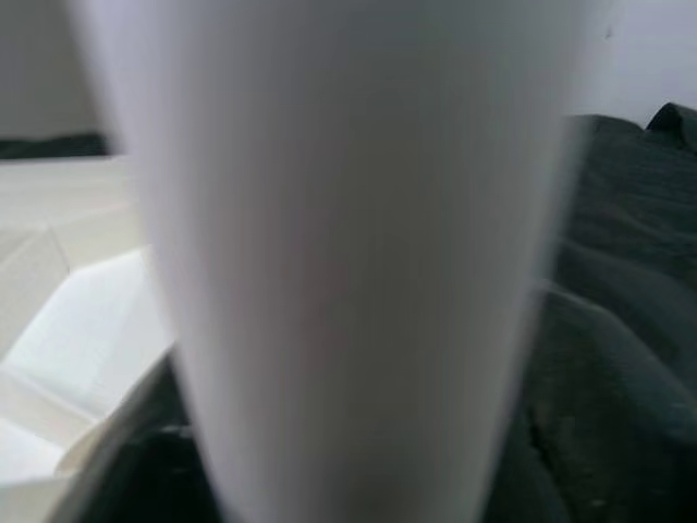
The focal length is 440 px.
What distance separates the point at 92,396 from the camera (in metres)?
0.188

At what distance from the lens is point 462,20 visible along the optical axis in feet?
0.149

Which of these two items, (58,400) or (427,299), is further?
(58,400)

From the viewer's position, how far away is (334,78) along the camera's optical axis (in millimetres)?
46

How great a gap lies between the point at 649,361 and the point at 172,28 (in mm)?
75

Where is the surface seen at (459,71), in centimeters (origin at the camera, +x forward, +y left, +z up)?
(4.7, -1.2, 2.0)

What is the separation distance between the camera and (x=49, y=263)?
0.926ft

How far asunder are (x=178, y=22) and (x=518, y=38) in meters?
0.038

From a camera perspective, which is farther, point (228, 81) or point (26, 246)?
point (26, 246)

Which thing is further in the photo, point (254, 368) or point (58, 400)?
point (58, 400)

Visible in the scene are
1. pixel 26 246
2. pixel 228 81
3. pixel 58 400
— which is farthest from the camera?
pixel 26 246

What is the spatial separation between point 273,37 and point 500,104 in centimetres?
2.6

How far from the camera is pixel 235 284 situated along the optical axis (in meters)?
0.055

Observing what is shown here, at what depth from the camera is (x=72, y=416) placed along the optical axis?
17.3cm

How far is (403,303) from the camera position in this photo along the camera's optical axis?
2.10 inches

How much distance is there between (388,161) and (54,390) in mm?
206

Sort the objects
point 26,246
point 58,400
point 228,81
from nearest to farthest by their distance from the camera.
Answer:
point 228,81 → point 58,400 → point 26,246

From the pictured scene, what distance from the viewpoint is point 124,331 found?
0.770 ft

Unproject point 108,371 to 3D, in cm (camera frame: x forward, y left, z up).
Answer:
(20.6, 11.5, -5.5)

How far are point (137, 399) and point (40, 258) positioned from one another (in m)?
0.279

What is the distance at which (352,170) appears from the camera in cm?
4.9

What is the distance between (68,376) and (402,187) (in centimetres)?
21.5

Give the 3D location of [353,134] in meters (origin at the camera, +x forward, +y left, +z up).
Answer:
(0.048, -0.001, 0.013)
